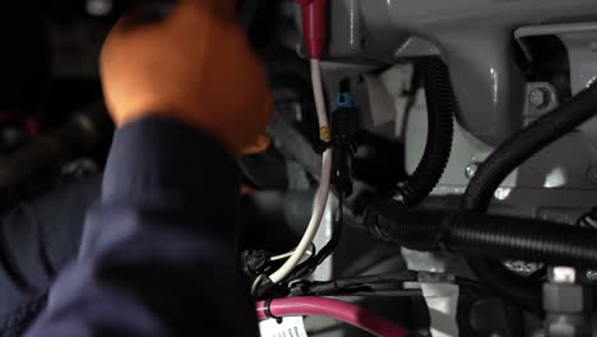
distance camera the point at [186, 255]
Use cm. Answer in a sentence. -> The estimated depth of the point at [186, 255] from the camera is 67.1 centimeters.
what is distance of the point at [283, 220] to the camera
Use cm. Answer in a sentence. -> The distance between the lens and the point at [283, 220] is 111.4 centimeters.
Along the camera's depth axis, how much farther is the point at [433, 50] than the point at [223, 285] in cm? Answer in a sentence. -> The distance from the camera to the point at [433, 50] exceeds that to the point at [223, 285] by 23.2 centimeters.
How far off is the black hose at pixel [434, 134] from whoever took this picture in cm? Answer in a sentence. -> Along the camera's viewing axis, the black hose at pixel [434, 134] is 90.3 centimeters out.
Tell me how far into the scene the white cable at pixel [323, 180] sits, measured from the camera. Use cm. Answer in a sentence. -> The range from the camera to the white cable at pixel [323, 180] is 87.4 centimeters.
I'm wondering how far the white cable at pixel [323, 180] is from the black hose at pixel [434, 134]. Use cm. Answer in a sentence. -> The straight-line distance between the black hose at pixel [434, 134] and the white cable at pixel [323, 180] is 10.8 centimeters.
